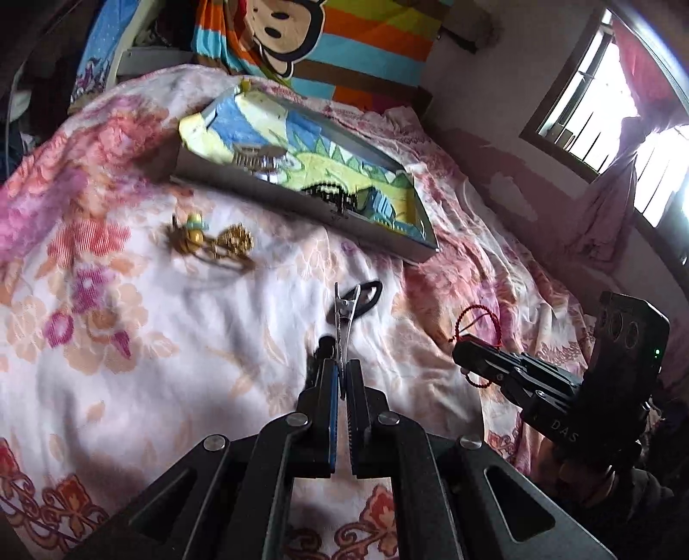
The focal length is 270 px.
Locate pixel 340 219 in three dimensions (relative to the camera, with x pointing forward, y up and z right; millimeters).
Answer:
(280, 89, 0)

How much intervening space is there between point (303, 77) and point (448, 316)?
1.596 m

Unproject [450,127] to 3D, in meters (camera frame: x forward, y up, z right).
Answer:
(1.408, 1.176, 0.749)

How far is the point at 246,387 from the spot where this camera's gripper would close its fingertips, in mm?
52

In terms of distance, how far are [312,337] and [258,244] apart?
95 mm

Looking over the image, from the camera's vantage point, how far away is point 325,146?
0.394 meters

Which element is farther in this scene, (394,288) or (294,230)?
(394,288)

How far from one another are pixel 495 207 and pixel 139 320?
1.463 meters

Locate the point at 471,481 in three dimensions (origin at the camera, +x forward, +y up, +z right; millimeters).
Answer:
(52, -48, 35)

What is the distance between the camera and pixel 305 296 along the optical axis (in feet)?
0.693

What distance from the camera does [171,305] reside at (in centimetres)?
13.8

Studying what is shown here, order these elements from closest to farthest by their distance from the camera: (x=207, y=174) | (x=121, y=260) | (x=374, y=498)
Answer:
(x=374, y=498)
(x=121, y=260)
(x=207, y=174)

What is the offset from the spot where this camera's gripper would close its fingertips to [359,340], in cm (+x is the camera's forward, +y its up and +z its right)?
(6.6, 0.4, 1.4)

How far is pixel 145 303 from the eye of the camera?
12.5cm

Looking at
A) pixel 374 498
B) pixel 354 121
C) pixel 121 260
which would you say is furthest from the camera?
pixel 354 121

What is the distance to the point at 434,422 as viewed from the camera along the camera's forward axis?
168mm

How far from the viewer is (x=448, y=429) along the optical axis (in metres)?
0.165

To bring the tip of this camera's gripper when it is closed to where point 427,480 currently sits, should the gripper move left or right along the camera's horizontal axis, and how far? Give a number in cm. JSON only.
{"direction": "right", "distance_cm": 2.2}

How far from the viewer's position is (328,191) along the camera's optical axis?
26.4 centimetres

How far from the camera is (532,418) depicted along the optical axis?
0.108 meters

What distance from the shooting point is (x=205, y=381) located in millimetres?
120

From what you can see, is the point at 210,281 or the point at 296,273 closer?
the point at 210,281

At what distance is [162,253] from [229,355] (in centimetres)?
8.8

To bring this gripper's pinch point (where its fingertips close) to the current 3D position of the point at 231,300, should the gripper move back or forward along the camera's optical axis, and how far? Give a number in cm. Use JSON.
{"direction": "forward", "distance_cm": 3.9}

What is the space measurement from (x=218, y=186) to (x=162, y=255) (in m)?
0.106
